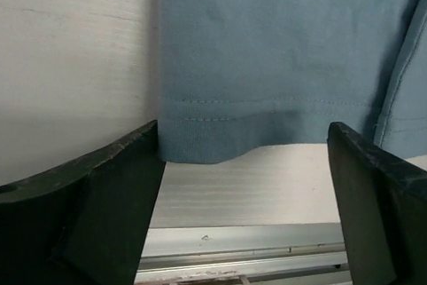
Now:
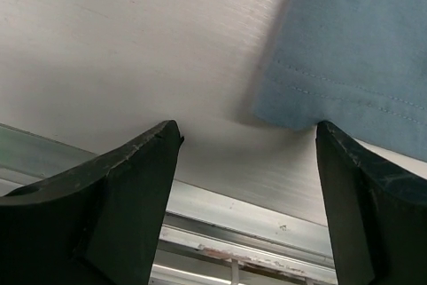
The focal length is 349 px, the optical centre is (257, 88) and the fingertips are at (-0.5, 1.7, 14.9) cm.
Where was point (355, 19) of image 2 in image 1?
[222, 35]
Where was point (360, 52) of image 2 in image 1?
[237, 66]
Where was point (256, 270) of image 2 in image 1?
out of view
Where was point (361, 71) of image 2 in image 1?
[244, 83]
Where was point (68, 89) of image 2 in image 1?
out of view
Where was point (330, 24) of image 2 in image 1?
[202, 47]
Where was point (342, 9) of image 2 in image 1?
[209, 30]
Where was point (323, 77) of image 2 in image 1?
[215, 100]
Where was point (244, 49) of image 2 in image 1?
[118, 82]
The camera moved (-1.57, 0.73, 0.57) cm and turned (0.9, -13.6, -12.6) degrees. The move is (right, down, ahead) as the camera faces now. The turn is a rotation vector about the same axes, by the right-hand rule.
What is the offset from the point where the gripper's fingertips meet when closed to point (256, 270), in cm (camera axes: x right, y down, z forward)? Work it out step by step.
Same point in image 1: out of view, so can't triangulate
Depth ~ 18.6 cm
Right of the camera = (x - centre x) * depth / focal length = (256 - 257) * 18.6 / 349 = -0.1 cm
Down from the camera = (y - centre y) * depth / focal length = (270 - 88) * 18.6 / 349 = 9.7 cm
Offset = (right, down, depth) - fingertips = (-0.1, 9.7, 18.6) - (-0.5, 1.7, 14.9) = (0.4, 8.0, 3.7) cm
Between the fingers? no
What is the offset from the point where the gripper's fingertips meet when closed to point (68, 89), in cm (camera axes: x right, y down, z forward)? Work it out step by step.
Same point in image 1: out of view, so can't triangulate
Depth ~ 14.0 cm
Right of the camera = (x - centre x) * depth / focal length = (68 - 257) * 14.0 / 349 = -7.6 cm
Down from the camera = (y - centre y) * depth / focal length = (89 - 88) * 14.0 / 349 = 0.0 cm
Offset = (right, down, depth) - fingertips = (-7.6, 0.0, 14.0) - (-0.5, 1.7, 14.9) = (-7.1, -1.7, -0.9) cm
Between the fingers? no
